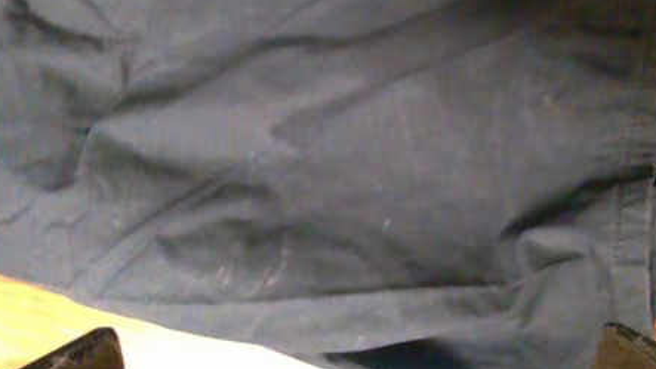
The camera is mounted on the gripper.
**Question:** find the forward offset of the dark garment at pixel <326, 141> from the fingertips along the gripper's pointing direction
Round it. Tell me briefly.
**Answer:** Estimated 0.15 m.

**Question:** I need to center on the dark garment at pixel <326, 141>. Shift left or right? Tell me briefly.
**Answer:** Confirmed: left.

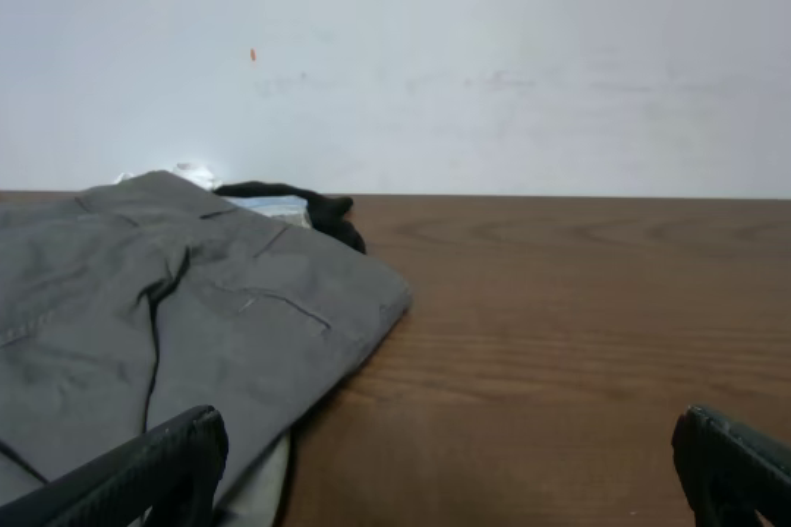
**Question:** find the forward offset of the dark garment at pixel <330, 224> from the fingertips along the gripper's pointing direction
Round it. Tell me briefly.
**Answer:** Estimated 0.38 m.

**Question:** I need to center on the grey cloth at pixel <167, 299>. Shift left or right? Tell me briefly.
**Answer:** Confirmed: left.

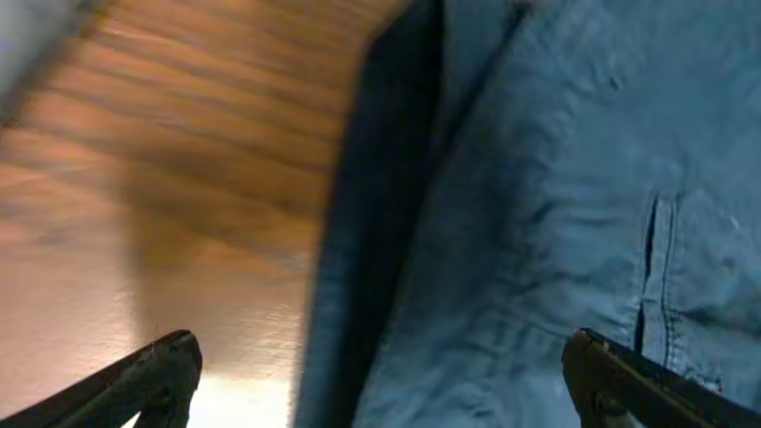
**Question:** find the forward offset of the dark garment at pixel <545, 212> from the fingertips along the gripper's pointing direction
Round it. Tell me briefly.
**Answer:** Estimated 0.09 m.

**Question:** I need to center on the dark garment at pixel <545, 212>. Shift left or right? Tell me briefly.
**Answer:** Confirmed: right.

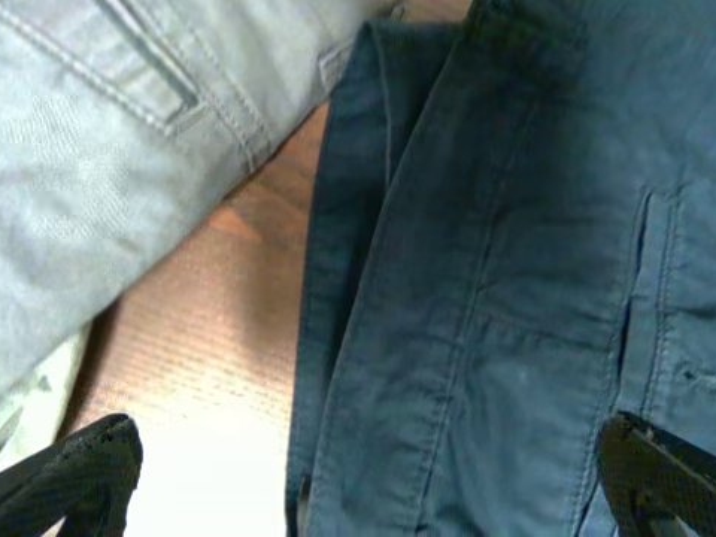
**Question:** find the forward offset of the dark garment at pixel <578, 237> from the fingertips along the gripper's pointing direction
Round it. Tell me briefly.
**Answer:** Estimated 0.13 m.

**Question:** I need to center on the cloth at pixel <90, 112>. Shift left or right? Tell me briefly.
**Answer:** Confirmed: left.

